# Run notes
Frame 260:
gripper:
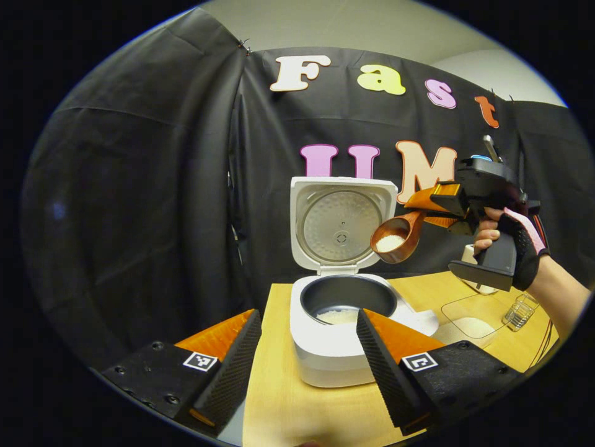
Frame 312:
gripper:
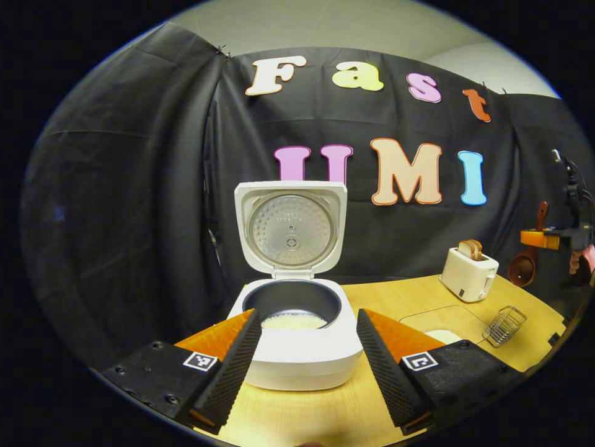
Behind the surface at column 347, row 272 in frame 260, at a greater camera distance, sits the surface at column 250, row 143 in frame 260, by twenty-one centimetres.
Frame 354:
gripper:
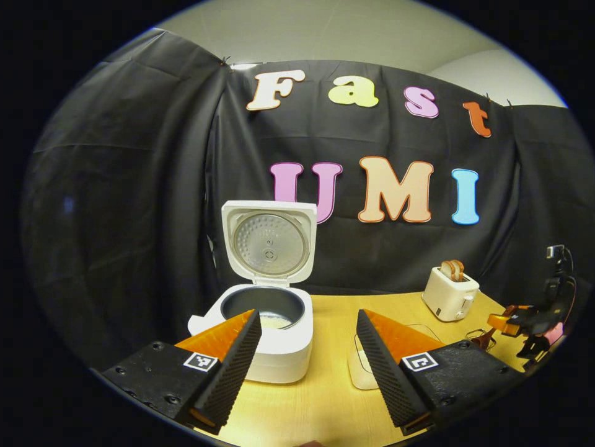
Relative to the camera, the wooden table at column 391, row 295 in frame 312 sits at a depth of sixty-two centimetres.
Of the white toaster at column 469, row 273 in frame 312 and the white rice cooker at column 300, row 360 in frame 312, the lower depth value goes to the white rice cooker.
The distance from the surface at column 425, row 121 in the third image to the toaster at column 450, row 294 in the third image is eighty-four centimetres.
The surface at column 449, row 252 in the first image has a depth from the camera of seventy-six centimetres.
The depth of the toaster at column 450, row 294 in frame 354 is forty-six centimetres.
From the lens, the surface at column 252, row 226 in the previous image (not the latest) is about forty-four centimetres away.
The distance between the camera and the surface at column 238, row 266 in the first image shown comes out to seventy-eight centimetres.
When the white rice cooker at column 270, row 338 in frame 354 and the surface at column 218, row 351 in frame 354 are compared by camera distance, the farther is the white rice cooker at column 270, row 338 in frame 354.
